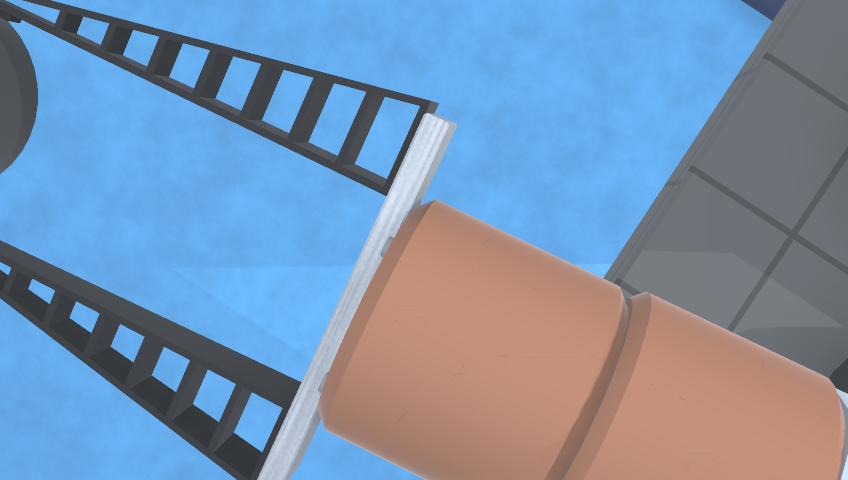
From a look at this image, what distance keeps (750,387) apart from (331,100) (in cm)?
117.6

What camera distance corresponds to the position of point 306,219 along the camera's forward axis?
4.420 ft

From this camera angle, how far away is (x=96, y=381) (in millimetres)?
1350

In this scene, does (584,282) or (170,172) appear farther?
(170,172)

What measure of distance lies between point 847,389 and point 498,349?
0.229 metres

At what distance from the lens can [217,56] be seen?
0.227m

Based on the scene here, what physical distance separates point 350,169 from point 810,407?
0.111m

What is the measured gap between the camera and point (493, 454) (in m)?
0.205

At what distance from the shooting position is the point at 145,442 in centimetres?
135.1

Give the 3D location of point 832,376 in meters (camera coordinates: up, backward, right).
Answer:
(-0.054, -0.395, 0.162)

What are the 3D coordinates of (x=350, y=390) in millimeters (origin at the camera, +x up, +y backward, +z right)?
(-31, -208, -15)

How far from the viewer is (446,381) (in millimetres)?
203

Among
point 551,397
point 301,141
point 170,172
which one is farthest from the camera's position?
point 170,172

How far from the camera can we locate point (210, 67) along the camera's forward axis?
0.741 ft

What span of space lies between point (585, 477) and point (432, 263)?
5.3cm

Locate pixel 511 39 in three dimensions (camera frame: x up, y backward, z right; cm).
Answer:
(27.1, -134.4, 11.8)

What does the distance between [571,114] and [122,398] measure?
72.1cm

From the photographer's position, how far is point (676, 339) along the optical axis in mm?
210

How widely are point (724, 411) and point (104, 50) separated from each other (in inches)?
6.25

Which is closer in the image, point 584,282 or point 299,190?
point 584,282

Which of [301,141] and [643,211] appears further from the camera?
[643,211]

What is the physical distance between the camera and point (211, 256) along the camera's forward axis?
134.8 cm

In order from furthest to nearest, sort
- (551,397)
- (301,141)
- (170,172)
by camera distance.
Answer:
(170,172) > (301,141) > (551,397)
